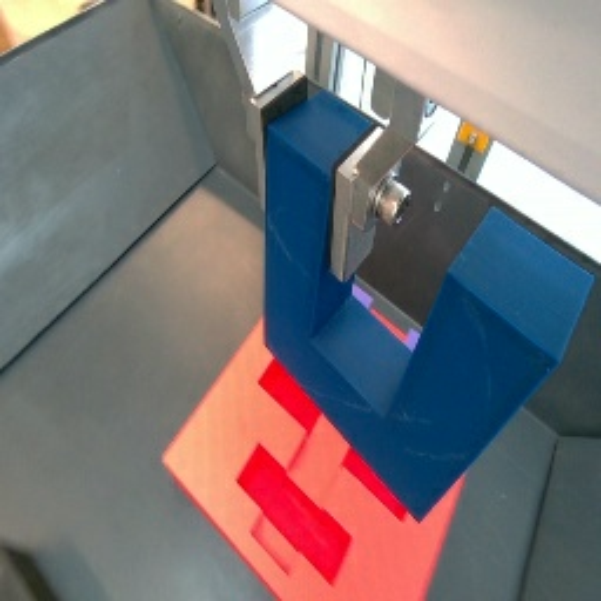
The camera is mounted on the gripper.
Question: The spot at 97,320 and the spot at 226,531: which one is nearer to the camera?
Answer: the spot at 226,531

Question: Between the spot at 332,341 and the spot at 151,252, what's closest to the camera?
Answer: the spot at 332,341

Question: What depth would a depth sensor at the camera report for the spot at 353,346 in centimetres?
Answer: about 16.2 centimetres

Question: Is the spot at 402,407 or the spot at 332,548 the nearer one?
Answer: the spot at 402,407

